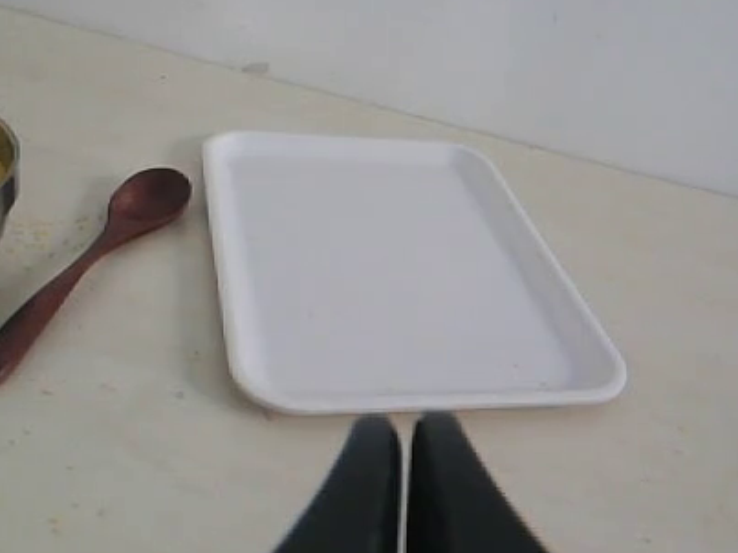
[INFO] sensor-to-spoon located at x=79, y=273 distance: 17 inches
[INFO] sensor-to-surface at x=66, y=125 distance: 23 inches
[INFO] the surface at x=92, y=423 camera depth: 15 inches
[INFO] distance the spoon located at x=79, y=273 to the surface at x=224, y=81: 11 inches
